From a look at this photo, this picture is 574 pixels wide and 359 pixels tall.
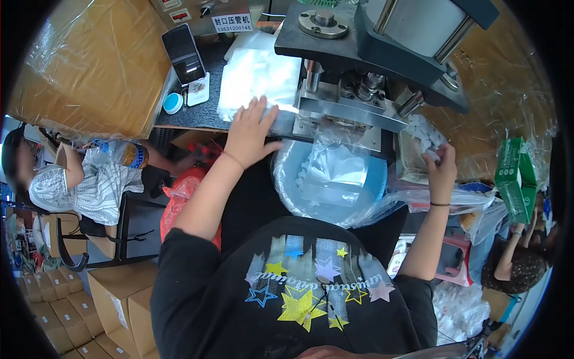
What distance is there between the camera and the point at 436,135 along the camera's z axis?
35.0cm

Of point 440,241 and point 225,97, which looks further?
point 225,97

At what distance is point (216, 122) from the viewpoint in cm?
42.9

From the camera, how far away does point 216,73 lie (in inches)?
17.61

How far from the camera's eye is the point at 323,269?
32.9 cm

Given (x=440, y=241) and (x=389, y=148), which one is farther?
(x=389, y=148)

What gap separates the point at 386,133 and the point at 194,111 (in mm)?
514

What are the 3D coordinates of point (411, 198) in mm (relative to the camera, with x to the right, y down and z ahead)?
(347, 50, 409)

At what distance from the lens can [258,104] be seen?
0.415 m

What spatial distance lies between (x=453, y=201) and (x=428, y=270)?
0.206 meters

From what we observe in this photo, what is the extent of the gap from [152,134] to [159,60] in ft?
2.446

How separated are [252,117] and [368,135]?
28.1 centimetres

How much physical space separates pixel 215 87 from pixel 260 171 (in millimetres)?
384

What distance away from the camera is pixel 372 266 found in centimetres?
31.9

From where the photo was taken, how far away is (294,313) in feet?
0.731

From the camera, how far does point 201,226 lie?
13.74 inches

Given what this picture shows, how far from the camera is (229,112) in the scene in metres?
0.428

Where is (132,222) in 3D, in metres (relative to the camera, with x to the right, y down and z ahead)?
(-1.124, 0.320, 1.029)

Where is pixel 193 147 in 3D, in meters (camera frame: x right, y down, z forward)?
(-0.443, -0.163, 0.838)

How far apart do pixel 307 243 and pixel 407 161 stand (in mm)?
316

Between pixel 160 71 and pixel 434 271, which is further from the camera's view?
pixel 160 71
